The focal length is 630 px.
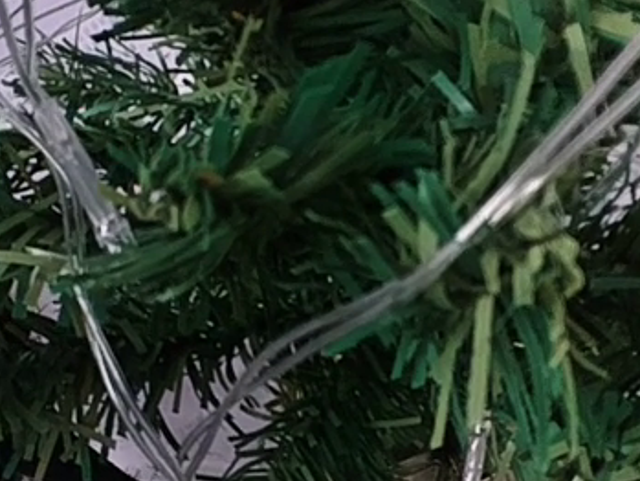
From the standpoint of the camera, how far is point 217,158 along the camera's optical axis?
0.07m

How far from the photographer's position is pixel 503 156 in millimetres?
71

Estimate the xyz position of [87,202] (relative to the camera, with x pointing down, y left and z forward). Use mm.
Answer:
(-5, 31, 80)

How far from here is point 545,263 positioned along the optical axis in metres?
0.07

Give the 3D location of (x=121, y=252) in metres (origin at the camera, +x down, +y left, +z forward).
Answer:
(0.001, 0.025, 0.077)

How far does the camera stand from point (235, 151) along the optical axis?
0.07 metres

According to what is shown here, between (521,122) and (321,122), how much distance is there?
0.078 ft

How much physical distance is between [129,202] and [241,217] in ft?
0.05

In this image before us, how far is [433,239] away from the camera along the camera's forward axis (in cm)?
7.2

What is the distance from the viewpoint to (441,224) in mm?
71

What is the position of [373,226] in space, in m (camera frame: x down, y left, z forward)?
(-0.002, -0.007, 0.079)

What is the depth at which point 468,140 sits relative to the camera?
7.4 centimetres

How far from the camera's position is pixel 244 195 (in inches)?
2.92

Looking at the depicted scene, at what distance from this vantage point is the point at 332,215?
79mm
